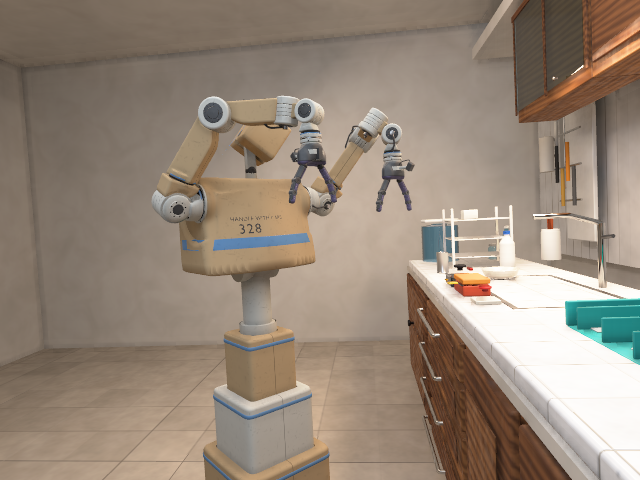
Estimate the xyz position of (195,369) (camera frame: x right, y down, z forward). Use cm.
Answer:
(-109.5, 113.9, 389.3)

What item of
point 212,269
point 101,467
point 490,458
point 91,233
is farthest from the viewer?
point 91,233

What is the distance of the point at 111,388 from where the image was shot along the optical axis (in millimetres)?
3535

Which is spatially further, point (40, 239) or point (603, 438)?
point (40, 239)

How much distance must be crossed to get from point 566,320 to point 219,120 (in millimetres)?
1142

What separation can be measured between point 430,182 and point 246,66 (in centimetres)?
219.2

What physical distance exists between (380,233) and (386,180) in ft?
9.968

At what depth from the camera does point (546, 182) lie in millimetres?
4078

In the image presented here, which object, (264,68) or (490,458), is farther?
(264,68)

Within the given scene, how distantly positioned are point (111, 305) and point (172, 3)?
120.72 inches

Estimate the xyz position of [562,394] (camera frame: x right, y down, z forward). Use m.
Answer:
(0.449, 0.286, 0.819)

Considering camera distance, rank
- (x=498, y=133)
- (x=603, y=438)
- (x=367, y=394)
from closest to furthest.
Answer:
(x=603, y=438) < (x=367, y=394) < (x=498, y=133)

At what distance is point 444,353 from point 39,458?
2340 millimetres

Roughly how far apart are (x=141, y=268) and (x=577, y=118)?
13.873 feet

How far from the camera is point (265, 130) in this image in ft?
4.625

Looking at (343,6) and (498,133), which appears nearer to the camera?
(343,6)

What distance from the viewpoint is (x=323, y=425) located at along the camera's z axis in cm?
270.5

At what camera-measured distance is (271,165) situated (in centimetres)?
451.4

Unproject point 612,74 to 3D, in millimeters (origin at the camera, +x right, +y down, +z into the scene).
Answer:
(1412, -799, 2135)

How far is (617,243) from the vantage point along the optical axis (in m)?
2.972

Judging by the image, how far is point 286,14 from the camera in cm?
384.3

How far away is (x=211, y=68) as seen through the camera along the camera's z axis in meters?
4.526

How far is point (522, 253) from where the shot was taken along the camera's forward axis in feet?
14.127
